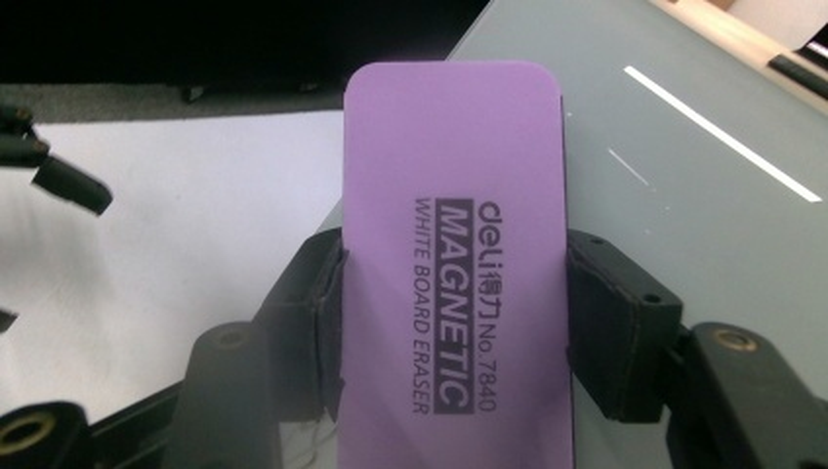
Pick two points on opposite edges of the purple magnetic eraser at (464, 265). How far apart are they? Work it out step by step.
Physical size ≈ 4.6 cm
Edge pixels: (346, 265), (563, 265)
Size in pixels = 563 − 346 = 217 px
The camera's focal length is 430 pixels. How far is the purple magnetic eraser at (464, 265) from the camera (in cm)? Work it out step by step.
Depth = focal length × physical size ÷ size in pixels = 430 × 4.6 ÷ 217 = 9.1 cm
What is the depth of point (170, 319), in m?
0.289
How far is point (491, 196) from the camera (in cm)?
9.0
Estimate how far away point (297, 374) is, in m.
0.074
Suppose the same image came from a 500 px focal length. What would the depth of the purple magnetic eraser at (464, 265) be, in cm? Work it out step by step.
Depth = focal length × physical size ÷ size in pixels = 500 × 4.6 ÷ 217 = 10.6 cm
